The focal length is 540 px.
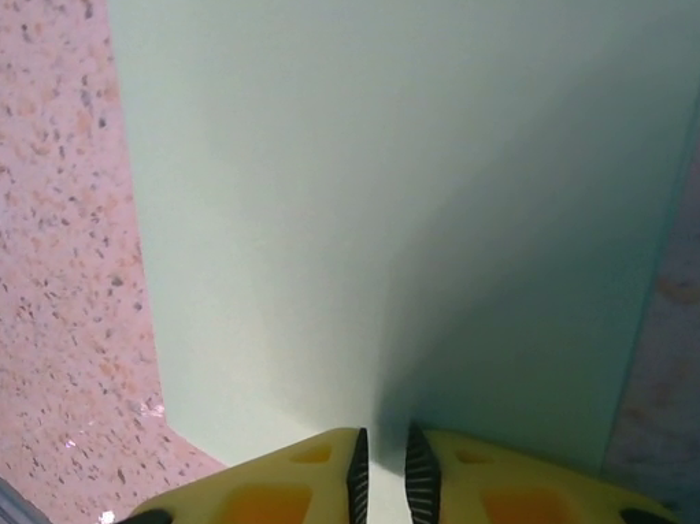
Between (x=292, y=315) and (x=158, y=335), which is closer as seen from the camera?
(x=292, y=315)

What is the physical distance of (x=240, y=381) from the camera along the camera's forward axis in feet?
0.370

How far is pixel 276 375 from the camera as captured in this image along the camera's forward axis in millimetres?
105

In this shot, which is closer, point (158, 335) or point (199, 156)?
point (199, 156)

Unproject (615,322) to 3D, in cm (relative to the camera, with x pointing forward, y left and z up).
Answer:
(6.4, -3.3, -0.7)

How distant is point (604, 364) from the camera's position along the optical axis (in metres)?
0.067

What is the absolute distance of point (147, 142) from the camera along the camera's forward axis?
0.104 metres

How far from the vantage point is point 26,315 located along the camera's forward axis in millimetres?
167

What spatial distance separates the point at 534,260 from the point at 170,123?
69mm

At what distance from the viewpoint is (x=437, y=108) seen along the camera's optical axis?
0.067 metres

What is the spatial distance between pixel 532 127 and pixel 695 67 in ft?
0.057

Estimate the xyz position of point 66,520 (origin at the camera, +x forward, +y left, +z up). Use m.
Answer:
(0.211, 0.108, -0.099)

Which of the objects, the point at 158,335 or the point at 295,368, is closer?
the point at 295,368

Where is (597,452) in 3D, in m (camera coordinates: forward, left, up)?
(0.071, -0.034, -0.026)

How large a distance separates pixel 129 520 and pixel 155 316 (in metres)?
0.067

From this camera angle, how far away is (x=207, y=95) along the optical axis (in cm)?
9.0

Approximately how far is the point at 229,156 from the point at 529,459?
0.067 metres

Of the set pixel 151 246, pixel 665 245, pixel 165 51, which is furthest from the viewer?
pixel 151 246

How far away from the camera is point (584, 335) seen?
67mm

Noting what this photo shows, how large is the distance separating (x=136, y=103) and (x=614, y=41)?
0.084 meters

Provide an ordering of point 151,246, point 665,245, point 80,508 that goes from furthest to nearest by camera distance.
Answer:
point 80,508
point 151,246
point 665,245

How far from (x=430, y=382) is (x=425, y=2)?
2.12 inches

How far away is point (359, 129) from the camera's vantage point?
7.5 cm
